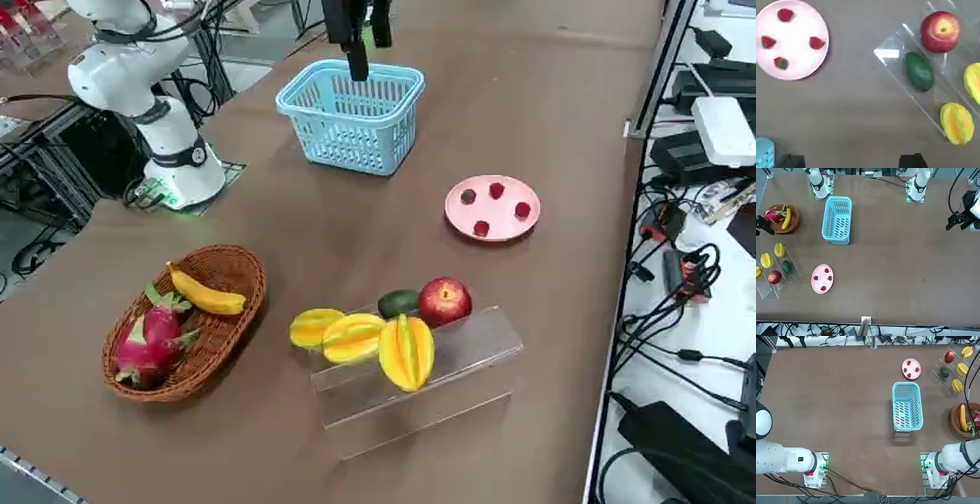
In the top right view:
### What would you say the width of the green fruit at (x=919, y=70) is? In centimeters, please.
Approximately 5.7 cm.

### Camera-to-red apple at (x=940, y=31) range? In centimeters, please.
Approximately 41.4 cm.

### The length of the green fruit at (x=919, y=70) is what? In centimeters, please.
Approximately 9.5 cm.

